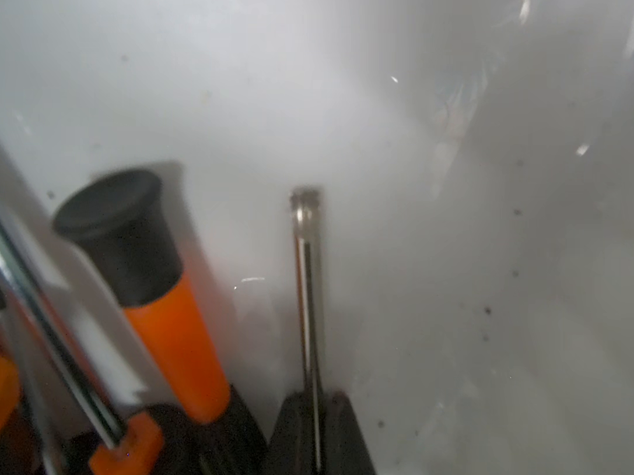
The segment joining the screwdriver at column 309, row 282 and the spot at column 109, row 299 has a length of 1.8 inches.
The segment joining the spot at column 70, row 23 and the spot at column 174, row 211 has a length of 1.3 inches.
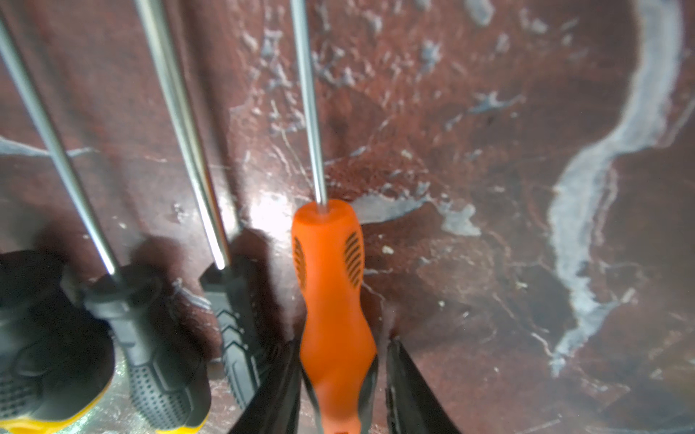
The segment joining the spot at column 455, row 212 and the spot at column 83, row 187 has a length of 4.0 inches.
The segment joining the spot at column 544, row 215 and the spot at column 449, row 306 has a length of 1.5 inches.
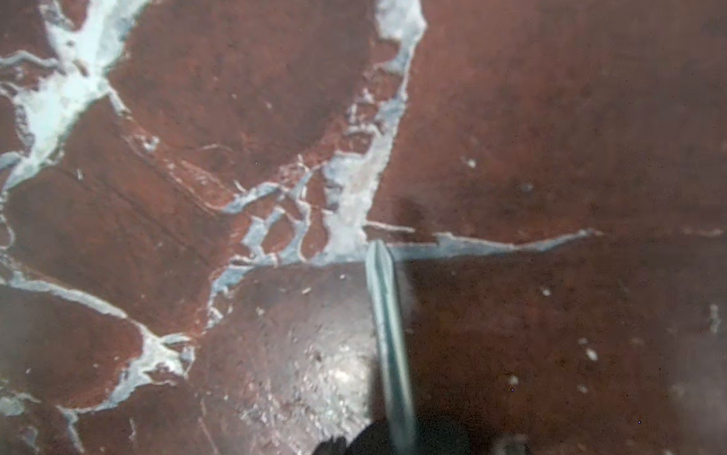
The segment joining the spot at column 464, row 319 and the black-handled screwdriver at column 392, row 344 has a length of 0.7 inches.
The segment joining the spot at column 445, row 279 and the spot at column 471, row 197 has a length of 0.7 inches.
